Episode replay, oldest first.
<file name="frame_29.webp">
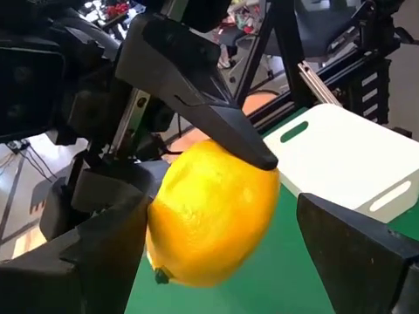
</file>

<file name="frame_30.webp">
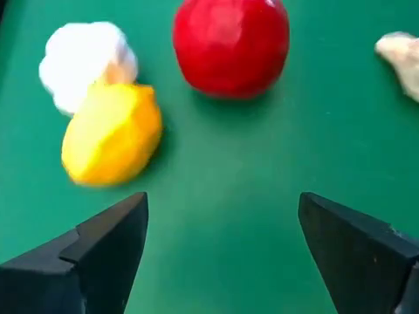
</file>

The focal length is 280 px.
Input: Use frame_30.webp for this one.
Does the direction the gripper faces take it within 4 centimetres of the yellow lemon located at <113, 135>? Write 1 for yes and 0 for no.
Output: 0
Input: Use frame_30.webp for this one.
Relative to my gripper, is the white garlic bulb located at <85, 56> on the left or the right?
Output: left
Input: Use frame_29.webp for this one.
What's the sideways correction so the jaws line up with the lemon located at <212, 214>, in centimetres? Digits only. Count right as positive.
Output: -0.6
